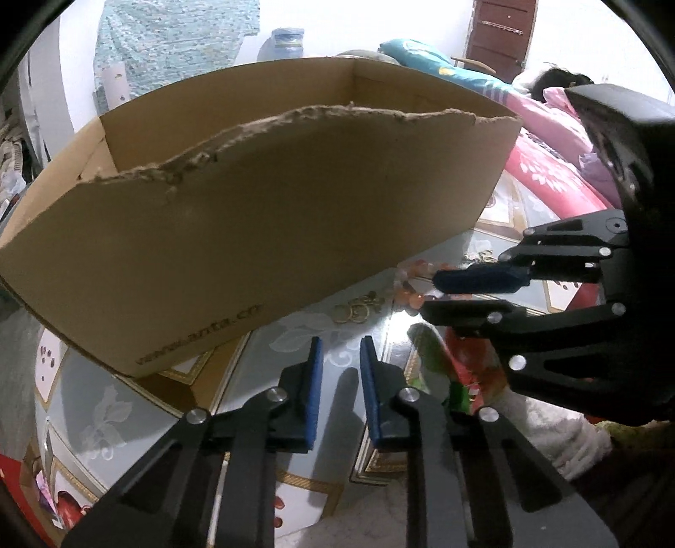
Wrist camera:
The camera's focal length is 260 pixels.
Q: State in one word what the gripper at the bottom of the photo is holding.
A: Nothing
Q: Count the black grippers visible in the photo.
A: There are two black grippers in view.
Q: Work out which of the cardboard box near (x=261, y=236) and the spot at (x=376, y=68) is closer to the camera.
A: The cardboard box near (x=261, y=236).
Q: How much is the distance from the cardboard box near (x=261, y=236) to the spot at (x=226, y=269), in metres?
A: 0.020 m.
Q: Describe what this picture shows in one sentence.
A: Black robotic grippers are positioned near an open brown cardboard box on a patterned surface in a room with a brown door and colourful bedding in the background.
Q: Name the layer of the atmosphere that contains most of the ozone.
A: The stratosphere
